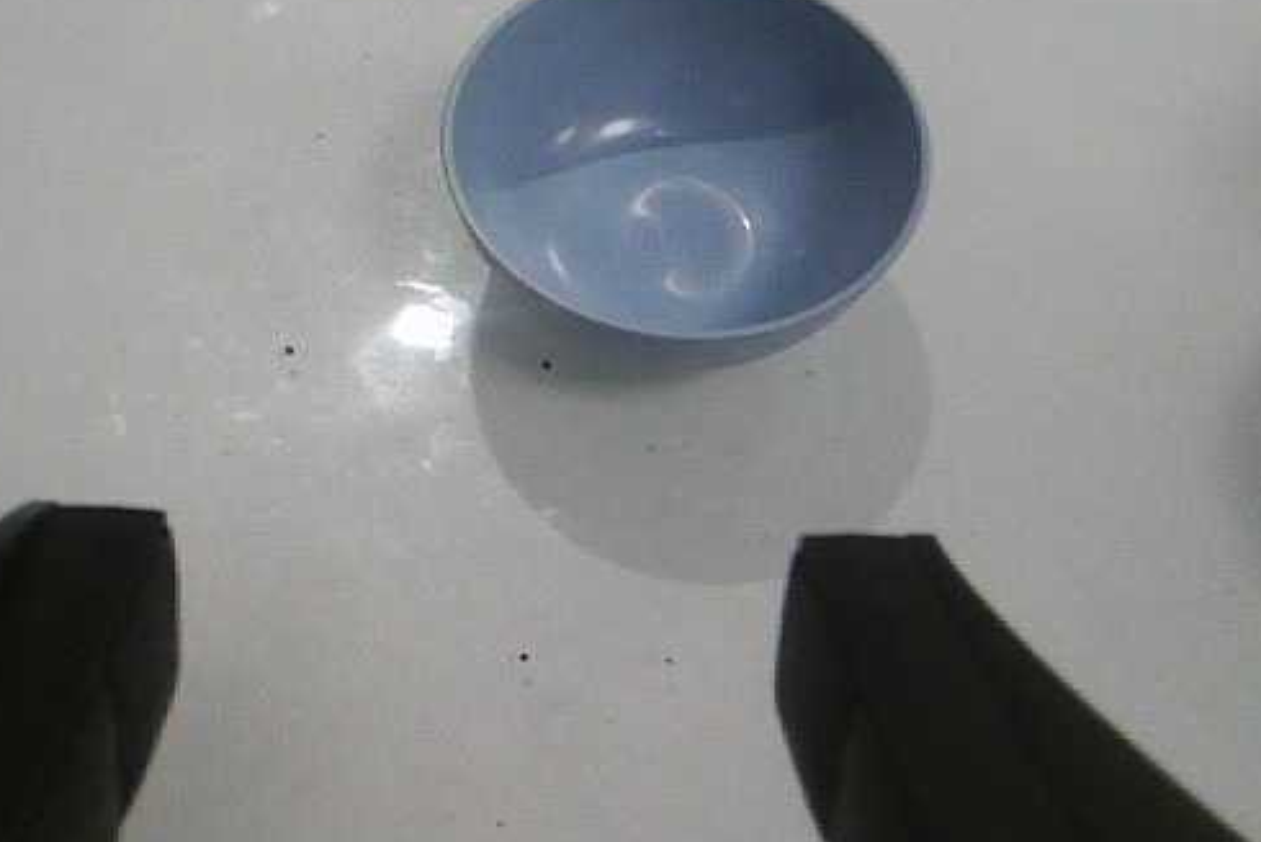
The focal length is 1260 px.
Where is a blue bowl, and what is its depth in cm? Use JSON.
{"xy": [683, 148], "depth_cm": 41.5}
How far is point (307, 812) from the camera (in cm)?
31.6
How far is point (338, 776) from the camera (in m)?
0.320
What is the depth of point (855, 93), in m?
0.376
